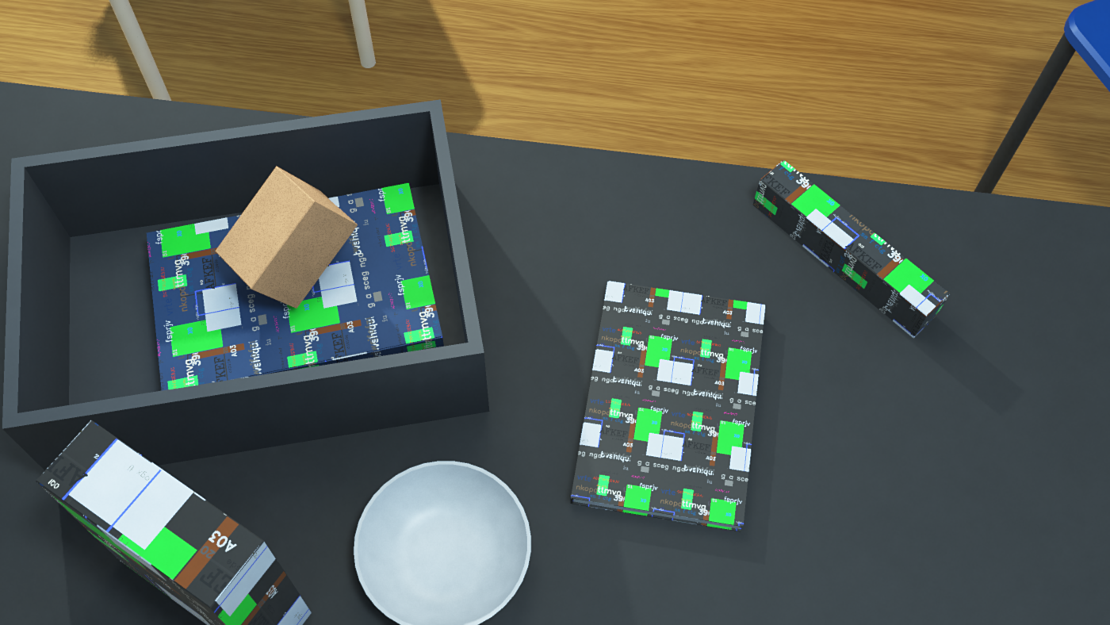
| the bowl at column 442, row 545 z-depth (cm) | 102.2 |
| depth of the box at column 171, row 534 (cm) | 82.7 |
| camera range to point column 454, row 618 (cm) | 98.0 |
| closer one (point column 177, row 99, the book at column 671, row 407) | book at column 671, row 407 |
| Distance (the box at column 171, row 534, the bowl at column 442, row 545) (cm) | 26.1 |
